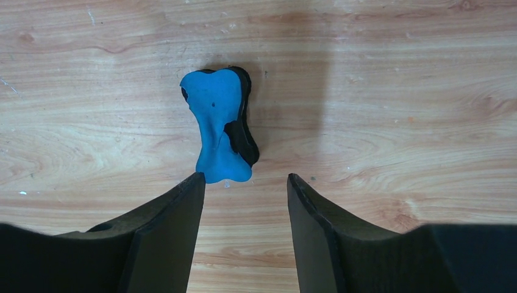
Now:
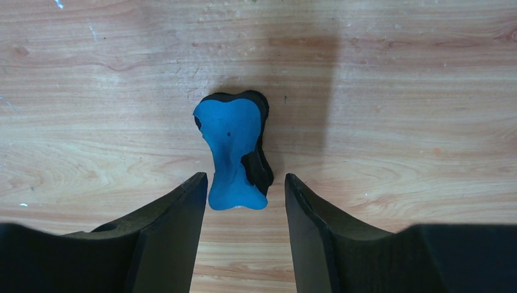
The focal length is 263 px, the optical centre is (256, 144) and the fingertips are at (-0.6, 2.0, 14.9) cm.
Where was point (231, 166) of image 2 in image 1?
[215, 136]
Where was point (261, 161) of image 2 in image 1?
[245, 134]
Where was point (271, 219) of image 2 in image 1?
[260, 198]
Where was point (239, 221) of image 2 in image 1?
[229, 202]
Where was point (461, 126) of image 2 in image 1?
[430, 94]
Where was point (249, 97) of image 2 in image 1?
[231, 69]
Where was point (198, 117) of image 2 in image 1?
[185, 88]
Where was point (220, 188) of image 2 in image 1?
[206, 160]
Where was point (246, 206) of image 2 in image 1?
[232, 179]
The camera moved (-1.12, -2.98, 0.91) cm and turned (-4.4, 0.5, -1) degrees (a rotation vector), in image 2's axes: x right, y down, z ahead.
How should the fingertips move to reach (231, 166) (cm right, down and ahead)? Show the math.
Same point in image 1: (215, 136)
Lens distortion: small
Without the rotation = (215, 136) rotated by (4.4, -0.5, 1) degrees = (213, 115)
Parallax in y = 115 − 166 = -51 px
Pixels from centre = 115 − 144 = -29 px
Depth = (focal length × move down − pixels from centre × move ahead) ÷ parallax = (263 × (-2.98) − (-29) × 0.91) ÷ (-51) = (-783.74 − (-26.39)) ÷ (-51) = -757.35 ÷ (-51) = 14.8 cm
Right of the camera = (x − centre x) × depth ÷ focal length = (231 − 256) × 14.8 ÷ 263 = -1.4 cm
Down from the camera = (y − centre y) × depth ÷ focal length = (166 − 144) × 14.8 ÷ 263 = 1.2 cm
From the fingertips = (right, down, depth) − fingertips = (-1.4, 1.2, 14.8) − (-0.6, 2.0, 14.9) = (-0.8, -0.8, -0.1) cm
Between the fingers? maybe
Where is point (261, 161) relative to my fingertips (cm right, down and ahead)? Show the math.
Same point in image 1: (245, 134)
Lens distortion: small
Without the rotation = (245, 134) rotated by (4.4, -0.5, 1) degrees = (243, 113)
Parallax in y = 113 − 161 = -48 px
Pixels from centre = 113 − 144 = -31 px
Depth = (focal length × move down − pixels from centre × move ahead) ÷ parallax = (263 × (-2.98) − (-31) × 0.91) ÷ (-48) = (-783.74 − (-28.21)) ÷ (-48) = -755.53 ÷ (-48) = 15.7 cm
Right of the camera = (x − centre x) × depth ÷ focal length = (261 − 256) × 15.7 ÷ 263 = 0.3 cm
Down from the camera = (y − centre y) × depth ÷ focal length = (161 − 144) × 15.7 ÷ 263 = 1.0 cm
From the fingertips = (right, down, depth) − fingertips = (0.3, 1.0, 15.7) − (-0.6, 2.0, 14.9) = (0.9, -1.0, 0.8) cm
Between the fingers? maybe
